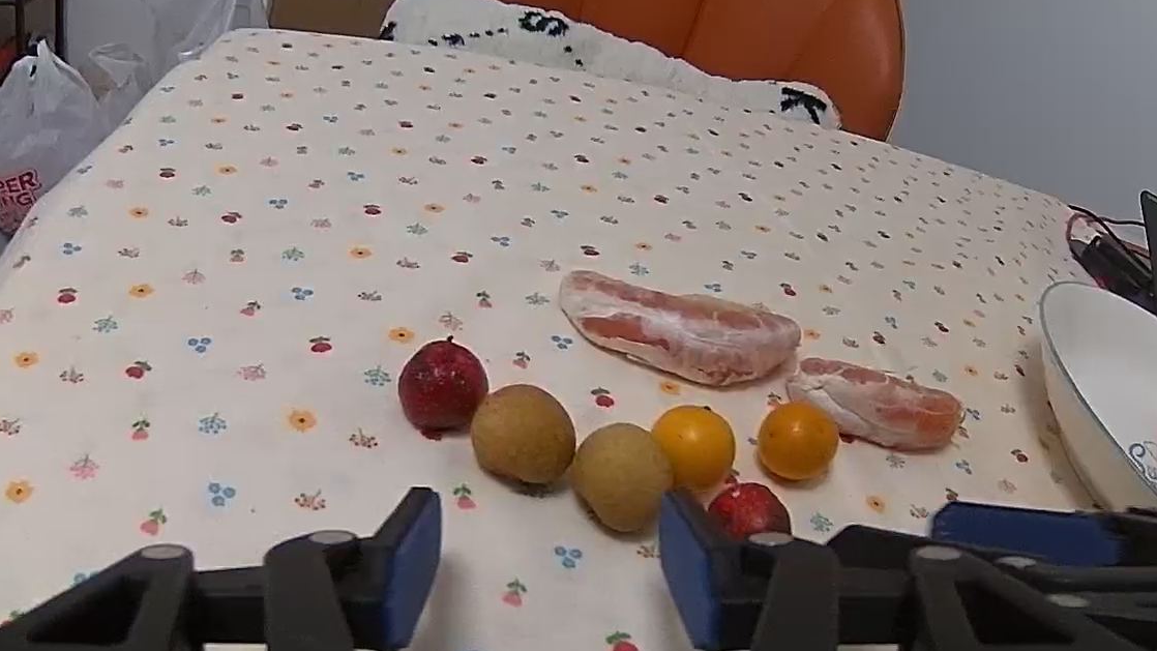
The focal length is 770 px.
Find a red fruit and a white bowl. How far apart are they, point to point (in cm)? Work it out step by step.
Red fruit: pixel (444, 380), depth ≈ 20.5 cm
White bowl: pixel (1122, 375), depth ≈ 32.7 cm
Offset in the image plane ≈ 32.9 cm
Depth offset = 32.7 − 20.5 = 12.2 cm
Total distance = √(offset in the image plane² + depth offset²) = √(32.9² + 12.2²) = 35.1 cm
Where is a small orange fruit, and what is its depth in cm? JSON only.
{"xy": [795, 436], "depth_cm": 22.2}
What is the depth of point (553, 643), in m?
0.167
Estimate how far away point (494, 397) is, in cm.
20.1
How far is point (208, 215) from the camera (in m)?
0.266
